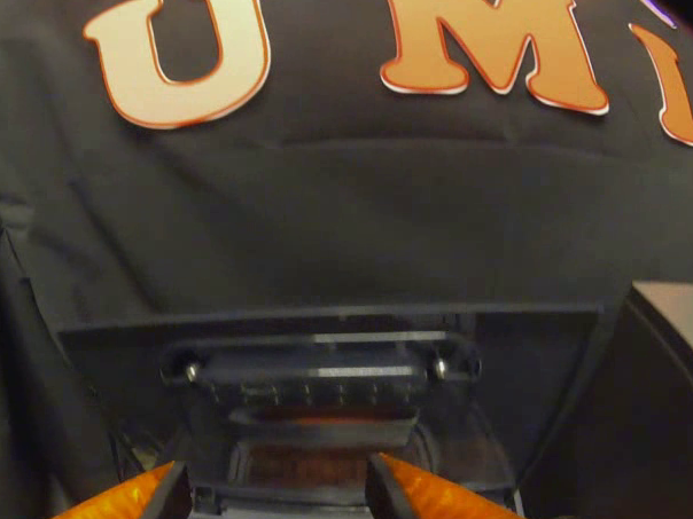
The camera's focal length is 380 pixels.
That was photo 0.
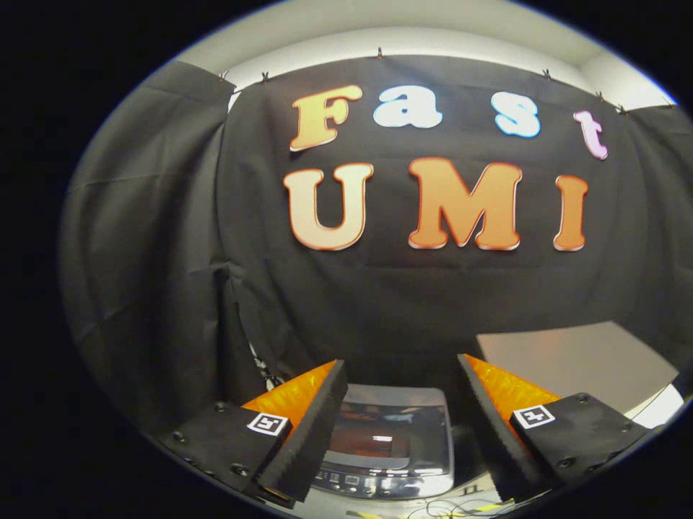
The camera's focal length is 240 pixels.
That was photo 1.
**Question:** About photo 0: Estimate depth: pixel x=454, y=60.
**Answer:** approximately 17.9 in

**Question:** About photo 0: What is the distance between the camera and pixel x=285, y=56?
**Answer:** approximately 18.4 in

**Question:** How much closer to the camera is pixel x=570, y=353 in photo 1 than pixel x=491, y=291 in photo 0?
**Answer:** 14.1 in

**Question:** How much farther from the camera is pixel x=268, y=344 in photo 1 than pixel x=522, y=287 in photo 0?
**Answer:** 13.6 in

